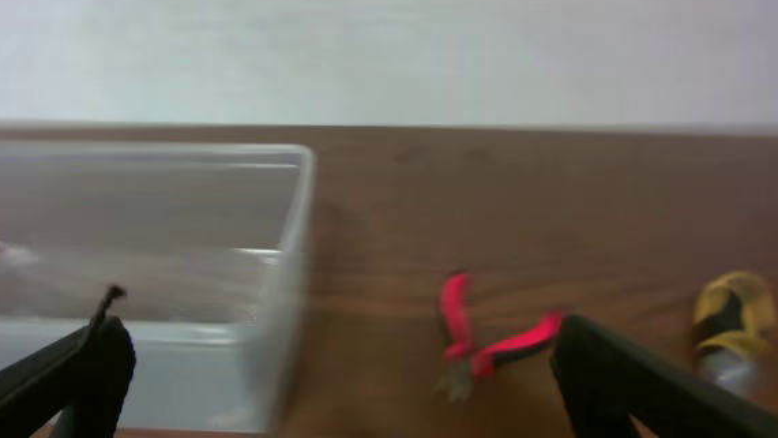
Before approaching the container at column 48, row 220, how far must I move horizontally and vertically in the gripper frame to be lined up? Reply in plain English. Aligning the claw with the container at column 48, row 220 in the end effector's frame takes 25.7 cm to the left and 11.2 cm down.
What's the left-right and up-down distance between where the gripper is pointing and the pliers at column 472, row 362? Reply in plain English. The offset is 8.6 cm to the right and 15.0 cm down.
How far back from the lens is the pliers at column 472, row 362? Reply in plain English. 28.8 cm, roughly.
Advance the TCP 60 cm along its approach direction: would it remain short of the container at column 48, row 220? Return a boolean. False
